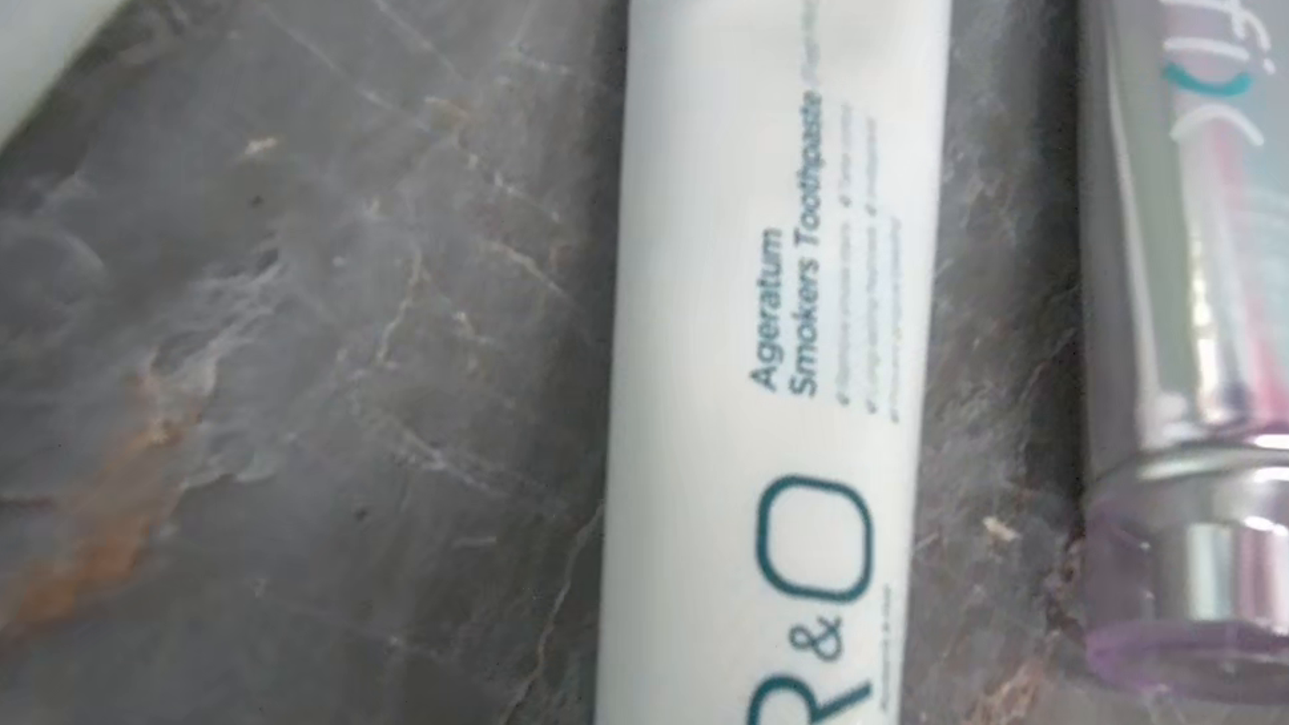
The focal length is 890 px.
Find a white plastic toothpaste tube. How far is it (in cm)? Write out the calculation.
Pixel: (749, 374)
Edge pixels: (607, 481), (915, 493)
Span in pixels = sqrt((915 - 607)^2 + (493 - 481)^2) = 308 px
True span: about 3.2 cm
Distance from the camera = focal length * true span / span in pixels = 890 * 3.2 / 308 = 9.2 cm
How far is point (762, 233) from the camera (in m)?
0.096
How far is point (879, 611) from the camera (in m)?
0.088
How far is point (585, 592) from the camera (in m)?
0.100
